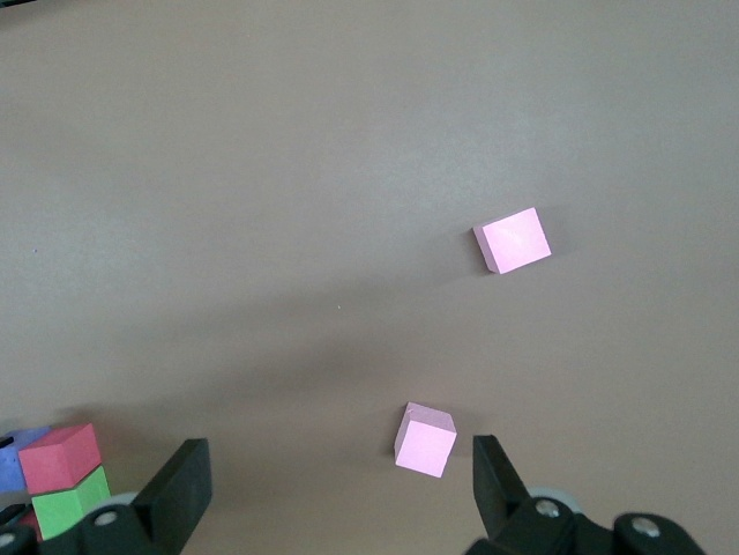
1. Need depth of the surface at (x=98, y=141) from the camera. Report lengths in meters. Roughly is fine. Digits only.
0.58
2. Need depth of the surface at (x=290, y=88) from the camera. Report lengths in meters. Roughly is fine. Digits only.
0.56
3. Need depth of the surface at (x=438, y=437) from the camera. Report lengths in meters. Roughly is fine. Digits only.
0.54
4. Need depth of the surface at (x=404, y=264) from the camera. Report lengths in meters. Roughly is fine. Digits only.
0.58
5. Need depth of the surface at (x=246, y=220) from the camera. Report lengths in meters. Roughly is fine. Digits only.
0.58
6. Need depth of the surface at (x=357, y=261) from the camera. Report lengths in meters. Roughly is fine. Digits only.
0.58
